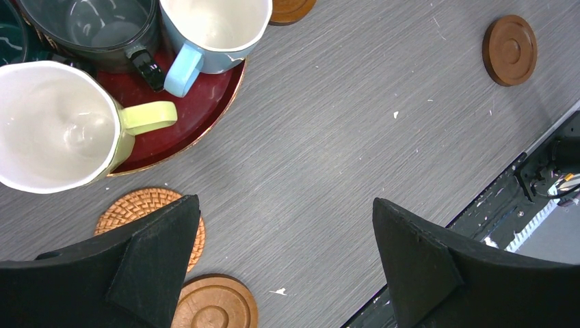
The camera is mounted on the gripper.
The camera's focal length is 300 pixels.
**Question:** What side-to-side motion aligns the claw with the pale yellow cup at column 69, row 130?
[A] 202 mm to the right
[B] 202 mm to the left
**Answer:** B

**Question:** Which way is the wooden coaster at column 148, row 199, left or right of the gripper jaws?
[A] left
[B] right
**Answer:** A

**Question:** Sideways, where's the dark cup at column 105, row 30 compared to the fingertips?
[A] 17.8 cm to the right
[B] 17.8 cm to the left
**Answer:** B

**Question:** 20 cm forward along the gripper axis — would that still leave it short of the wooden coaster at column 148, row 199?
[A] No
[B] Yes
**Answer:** A

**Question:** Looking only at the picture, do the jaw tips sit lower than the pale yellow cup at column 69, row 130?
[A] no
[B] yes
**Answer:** B

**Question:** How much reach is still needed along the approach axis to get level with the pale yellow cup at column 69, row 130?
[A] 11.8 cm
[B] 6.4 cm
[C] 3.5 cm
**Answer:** A

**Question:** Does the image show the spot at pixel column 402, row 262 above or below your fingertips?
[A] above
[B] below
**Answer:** B

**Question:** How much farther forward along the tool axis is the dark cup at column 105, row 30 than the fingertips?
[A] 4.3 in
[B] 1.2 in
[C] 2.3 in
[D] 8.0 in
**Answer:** D

